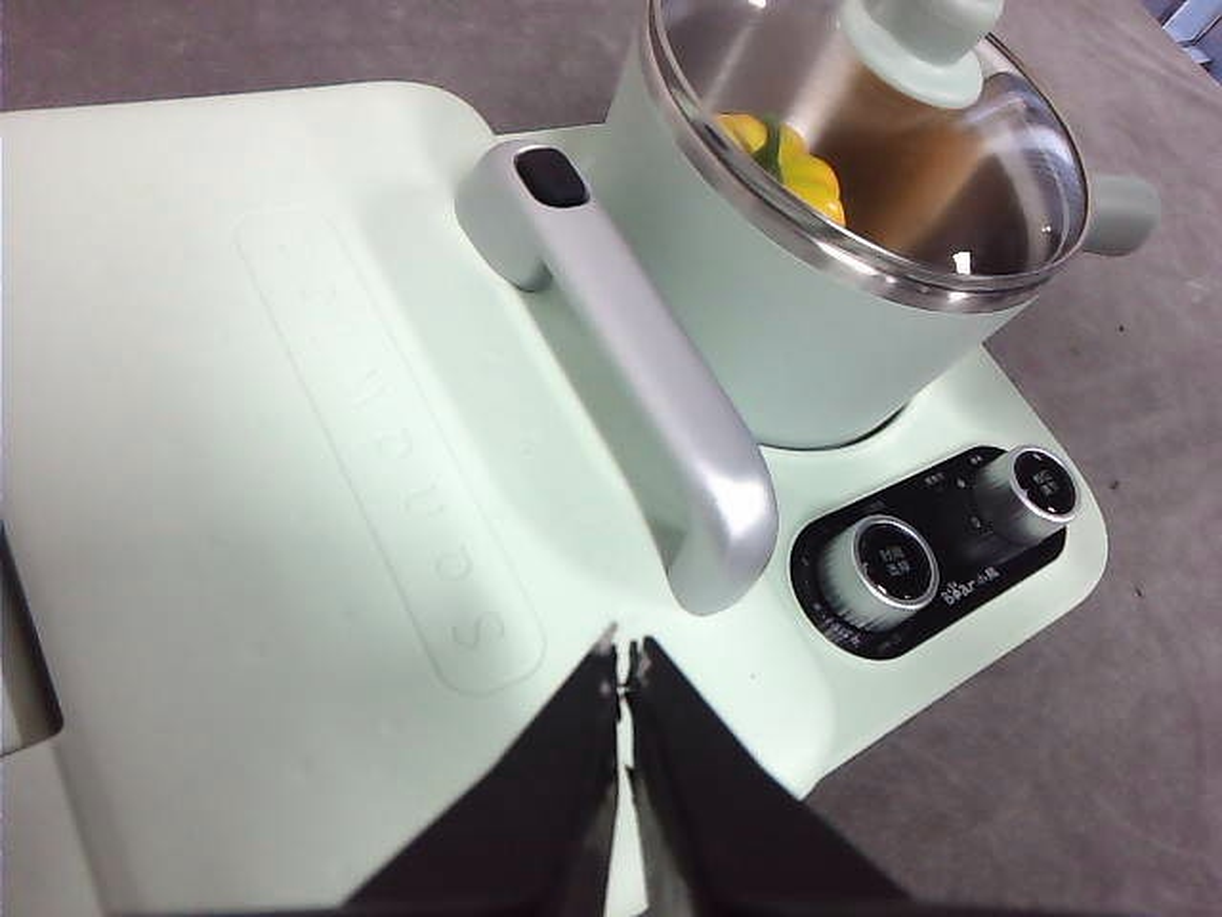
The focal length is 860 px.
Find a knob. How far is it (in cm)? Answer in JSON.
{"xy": [875, 568], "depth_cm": 27.9}
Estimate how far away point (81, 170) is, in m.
0.233
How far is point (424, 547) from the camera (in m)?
0.212
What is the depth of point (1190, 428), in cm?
50.5
